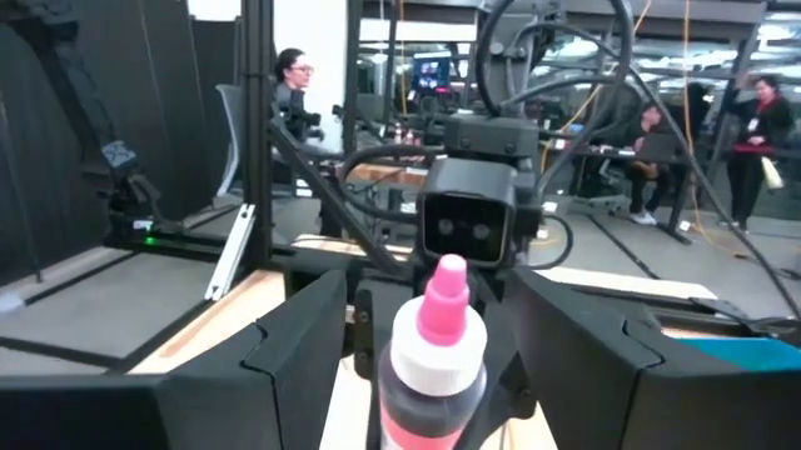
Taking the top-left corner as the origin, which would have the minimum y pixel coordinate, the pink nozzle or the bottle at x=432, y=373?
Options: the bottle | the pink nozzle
the pink nozzle
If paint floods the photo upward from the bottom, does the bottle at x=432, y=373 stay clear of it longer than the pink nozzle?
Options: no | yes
no
